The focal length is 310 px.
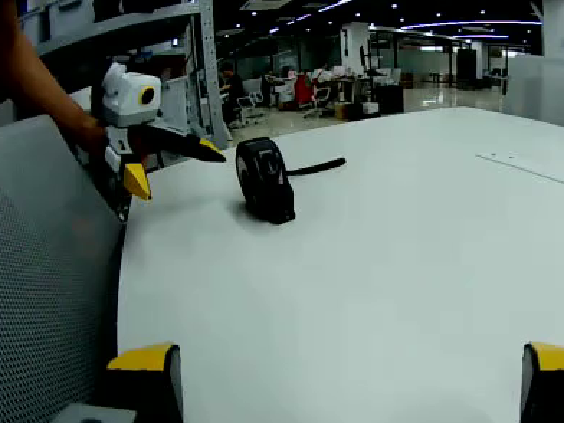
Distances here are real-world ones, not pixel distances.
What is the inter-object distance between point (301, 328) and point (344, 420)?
0.08 meters

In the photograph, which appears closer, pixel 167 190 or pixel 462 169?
pixel 462 169

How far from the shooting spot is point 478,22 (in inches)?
173.39

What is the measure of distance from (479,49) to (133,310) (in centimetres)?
684.6

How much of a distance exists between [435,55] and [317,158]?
19.874 ft

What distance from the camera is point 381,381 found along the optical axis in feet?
0.49

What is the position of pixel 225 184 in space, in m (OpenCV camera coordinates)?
(-0.094, -0.043, 0.495)

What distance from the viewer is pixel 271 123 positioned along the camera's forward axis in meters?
5.04

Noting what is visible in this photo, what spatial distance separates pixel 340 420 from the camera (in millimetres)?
133

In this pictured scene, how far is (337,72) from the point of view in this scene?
5045mm

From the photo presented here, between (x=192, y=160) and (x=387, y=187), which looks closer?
(x=387, y=187)

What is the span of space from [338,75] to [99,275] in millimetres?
5453

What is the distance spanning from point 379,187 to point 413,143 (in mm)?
246

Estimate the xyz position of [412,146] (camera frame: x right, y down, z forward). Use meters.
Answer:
(0.254, -0.132, 0.553)

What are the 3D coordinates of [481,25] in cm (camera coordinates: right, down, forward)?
(386.3, -395.5, 441.4)

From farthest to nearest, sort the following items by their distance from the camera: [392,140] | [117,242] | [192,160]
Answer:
[192,160] > [392,140] > [117,242]

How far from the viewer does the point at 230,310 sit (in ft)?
0.75

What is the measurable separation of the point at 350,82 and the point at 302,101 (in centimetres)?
96.8

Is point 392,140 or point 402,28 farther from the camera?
point 402,28

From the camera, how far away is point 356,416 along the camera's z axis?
0.13m

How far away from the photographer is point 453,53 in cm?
482.0

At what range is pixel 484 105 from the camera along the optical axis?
13.822 feet

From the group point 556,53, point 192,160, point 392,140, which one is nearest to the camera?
point 392,140
